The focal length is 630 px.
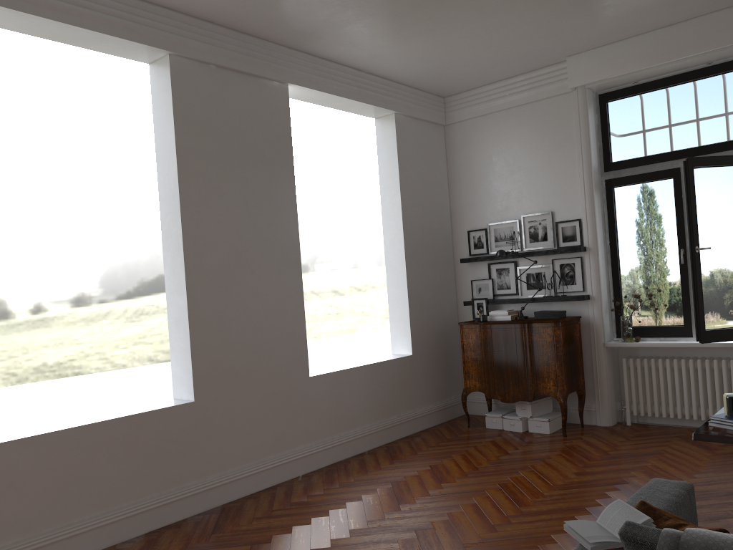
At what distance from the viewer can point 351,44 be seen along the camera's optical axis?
602 cm

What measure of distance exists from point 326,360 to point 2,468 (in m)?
15.2

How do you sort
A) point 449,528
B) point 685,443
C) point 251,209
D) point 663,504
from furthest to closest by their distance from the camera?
point 685,443 > point 251,209 > point 449,528 > point 663,504

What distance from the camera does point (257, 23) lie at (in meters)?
5.42

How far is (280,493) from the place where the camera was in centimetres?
536

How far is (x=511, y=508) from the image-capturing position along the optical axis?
15.1ft

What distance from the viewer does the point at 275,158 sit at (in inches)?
230

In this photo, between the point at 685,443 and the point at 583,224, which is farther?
the point at 583,224

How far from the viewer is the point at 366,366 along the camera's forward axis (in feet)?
21.8

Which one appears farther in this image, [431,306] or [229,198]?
[431,306]

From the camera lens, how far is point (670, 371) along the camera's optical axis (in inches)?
257

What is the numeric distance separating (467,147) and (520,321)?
2.36 m

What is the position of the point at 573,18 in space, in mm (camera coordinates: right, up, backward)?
(1892, 2470, -5796)

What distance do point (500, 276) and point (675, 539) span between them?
5.60m

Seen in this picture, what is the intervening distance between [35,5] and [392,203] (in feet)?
13.4

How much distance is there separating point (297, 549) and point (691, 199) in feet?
15.3

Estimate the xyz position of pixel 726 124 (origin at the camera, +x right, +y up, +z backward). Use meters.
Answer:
(3.54, 1.61, -6.23)

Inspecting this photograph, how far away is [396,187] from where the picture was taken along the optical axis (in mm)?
7286

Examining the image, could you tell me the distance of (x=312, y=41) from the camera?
590 cm

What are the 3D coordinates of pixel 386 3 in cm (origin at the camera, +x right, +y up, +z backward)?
(16, 234, -521)

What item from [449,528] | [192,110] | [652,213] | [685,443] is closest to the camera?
[449,528]

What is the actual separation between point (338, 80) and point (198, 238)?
95.2 inches

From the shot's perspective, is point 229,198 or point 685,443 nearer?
point 229,198
